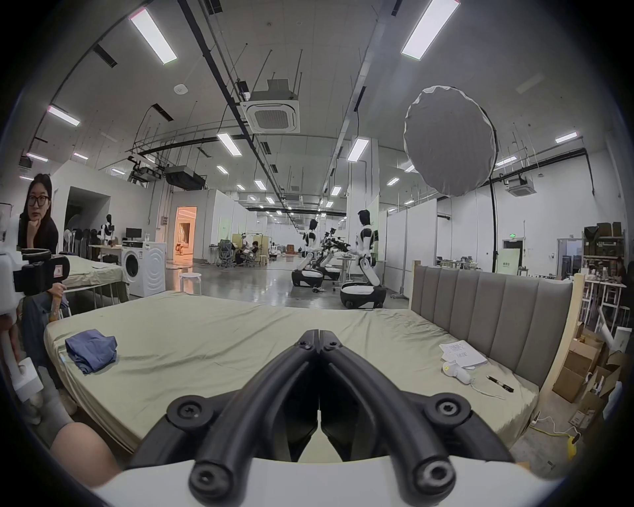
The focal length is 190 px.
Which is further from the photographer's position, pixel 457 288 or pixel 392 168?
pixel 392 168

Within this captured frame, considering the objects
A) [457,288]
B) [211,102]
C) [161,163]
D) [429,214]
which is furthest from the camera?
[161,163]

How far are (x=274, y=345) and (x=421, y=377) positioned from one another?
0.579 m

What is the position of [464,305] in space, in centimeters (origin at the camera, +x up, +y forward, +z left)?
(-25.5, 72.1, -72.7)

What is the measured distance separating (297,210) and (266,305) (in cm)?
785.0

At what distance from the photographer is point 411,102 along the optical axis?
149.60 inches

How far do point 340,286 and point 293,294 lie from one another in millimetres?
1452

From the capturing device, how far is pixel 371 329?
0.936 meters

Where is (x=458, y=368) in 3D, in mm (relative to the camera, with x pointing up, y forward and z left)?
(-400, 453, -494)

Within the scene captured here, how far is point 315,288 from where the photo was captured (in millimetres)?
3933

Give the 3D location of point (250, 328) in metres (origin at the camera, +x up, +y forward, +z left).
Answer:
(-0.368, 0.843, 0.328)

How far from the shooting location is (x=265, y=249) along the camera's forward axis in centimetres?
820.3

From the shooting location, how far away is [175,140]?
5.534m

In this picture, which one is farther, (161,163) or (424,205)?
(161,163)

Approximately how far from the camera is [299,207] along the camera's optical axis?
30.239 ft

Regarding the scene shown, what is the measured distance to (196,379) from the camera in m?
0.398

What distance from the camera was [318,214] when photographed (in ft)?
28.775

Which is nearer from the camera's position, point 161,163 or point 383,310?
point 383,310

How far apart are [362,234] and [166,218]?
27.220 ft

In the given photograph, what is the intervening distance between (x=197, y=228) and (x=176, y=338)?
7.899m

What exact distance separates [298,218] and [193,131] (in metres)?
6.120

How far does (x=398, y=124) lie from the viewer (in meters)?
5.024

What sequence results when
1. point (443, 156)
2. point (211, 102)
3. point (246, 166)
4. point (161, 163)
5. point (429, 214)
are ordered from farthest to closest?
1. point (246, 166)
2. point (161, 163)
3. point (211, 102)
4. point (429, 214)
5. point (443, 156)
